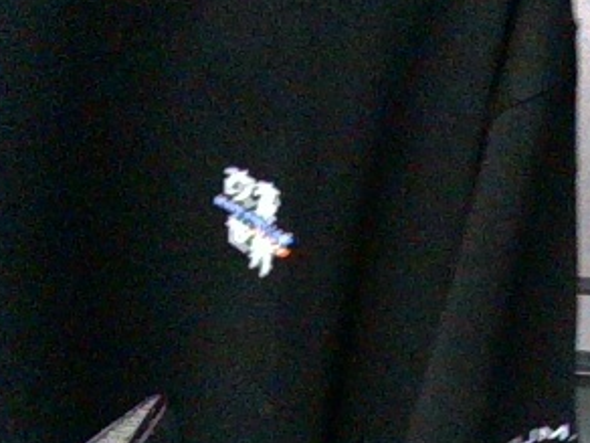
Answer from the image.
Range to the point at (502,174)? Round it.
Its depth is about 30 cm.

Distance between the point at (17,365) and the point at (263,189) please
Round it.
I get 15 cm.

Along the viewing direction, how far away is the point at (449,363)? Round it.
32 cm, roughly.

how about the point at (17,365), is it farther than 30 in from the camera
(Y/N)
N

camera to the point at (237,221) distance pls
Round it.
Approximately 34 cm.

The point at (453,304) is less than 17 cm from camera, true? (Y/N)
N

